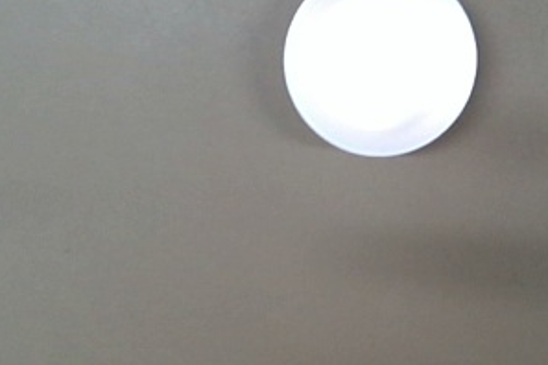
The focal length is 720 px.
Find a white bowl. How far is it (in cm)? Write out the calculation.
Position in the image: (379, 50)
Opposite edges: (285, 59), (475, 59)
Span in pixels = 475 − 285 = 190 px
Actual span ≈ 12.3 cm
Distance = focal length × actual span ÷ span in pixels = 720 × 12.3 ÷ 190 = 46.6 cm
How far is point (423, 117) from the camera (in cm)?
48.6
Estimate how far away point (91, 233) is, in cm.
51.7
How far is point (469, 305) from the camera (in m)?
0.51
